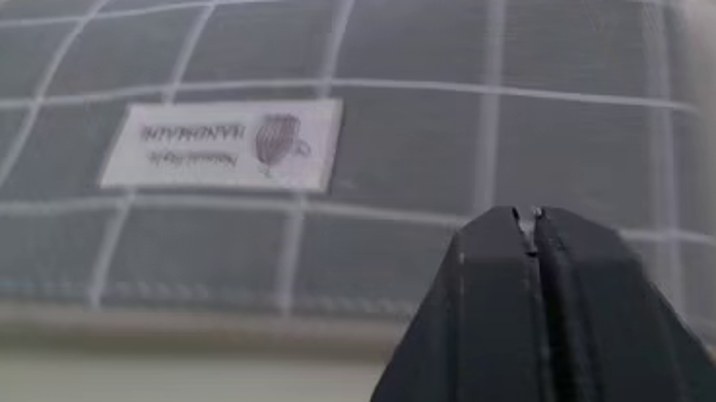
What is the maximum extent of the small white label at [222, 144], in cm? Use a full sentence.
The estimate for the length of the small white label at [222, 144] is 5.4 centimetres.

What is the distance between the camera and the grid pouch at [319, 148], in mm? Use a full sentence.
The grid pouch at [319, 148] lies at roughly 174 millimetres from the camera.

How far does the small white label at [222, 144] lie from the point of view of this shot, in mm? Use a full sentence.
The small white label at [222, 144] lies at roughly 176 millimetres from the camera.

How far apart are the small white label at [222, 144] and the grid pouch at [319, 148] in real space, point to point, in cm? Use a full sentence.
In the real scene, the small white label at [222, 144] and the grid pouch at [319, 148] are separated by 2.3 centimetres, point to point.

